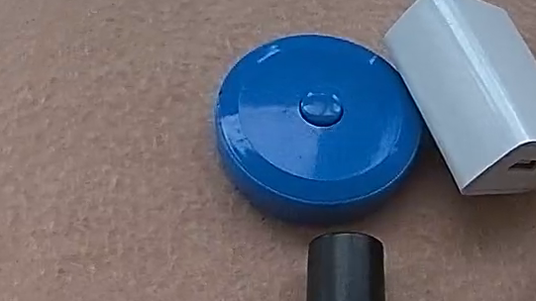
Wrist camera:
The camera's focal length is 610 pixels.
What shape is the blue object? It is a round, flat disc with a small raised button in the middle.
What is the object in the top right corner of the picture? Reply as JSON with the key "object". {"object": "white block-shaped device, possibly a charger"}
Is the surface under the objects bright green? No, it's a brownish-pink colour.
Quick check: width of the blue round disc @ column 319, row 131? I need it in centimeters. 4.8
